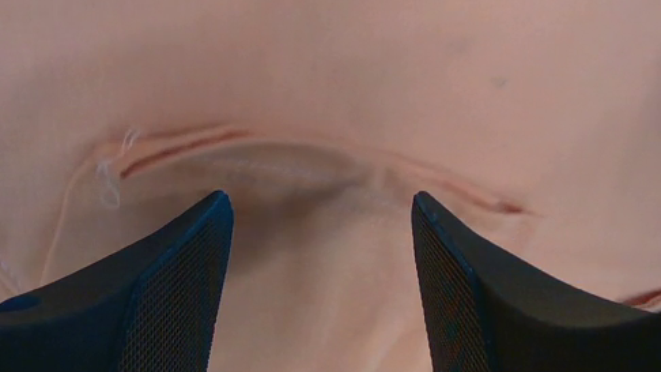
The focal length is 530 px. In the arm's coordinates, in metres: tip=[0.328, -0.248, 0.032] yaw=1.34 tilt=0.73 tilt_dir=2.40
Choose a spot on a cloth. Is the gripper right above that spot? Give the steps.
Cloth: at (320, 14)
Where the gripper would land: (300, 187)
Gap right in the image ~ 0.007 m
Gap up in the image ~ 0.051 m
Image right, in the arm's axes = (cos(yaw), sin(yaw)) = (cos(1.34), sin(1.34)) = (0.229, 0.973)
Image up, in the arm's axes = (-sin(yaw), cos(yaw)) = (-0.973, 0.229)
Move = gap right * image right + gap up * image up = 0.007 * (0.229, 0.973) + 0.051 * (-0.973, 0.229) = (-0.048, 0.018) m
New position = tip + move = (0.328, -0.248) + (-0.048, 0.018) = (0.280, -0.230) m
Length of the move = sqrt((-0.048)**2 + 0.018**2) = 0.051 m
Lined up (within 0.02 m)? 0.051 >= 0.02, so no
